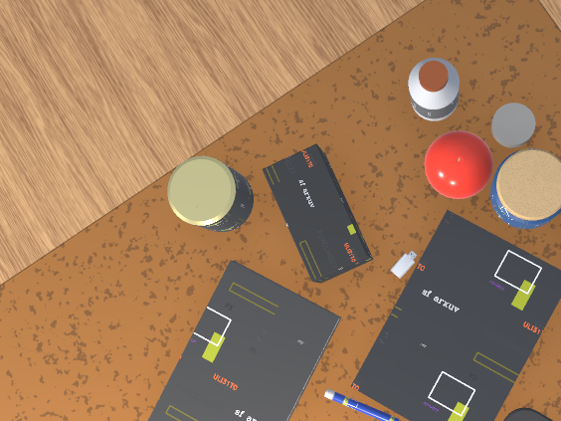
The book at [461, 331] is how far from the camera, in centimeters? No need to be exact.
Answer: about 110 cm
Identify whichever of the box at [317, 214] and the spot at pixel [166, 73] lies farther from the camera.
Answer: the spot at pixel [166, 73]
What's the distance between the box at [317, 214] and the book at [461, 331], in centimeters? No need to be exact.
Answer: about 21 cm
Let me know the depth of the spot at pixel [86, 364]. In centimeters, please. No need to be exact.
Answer: about 119 cm
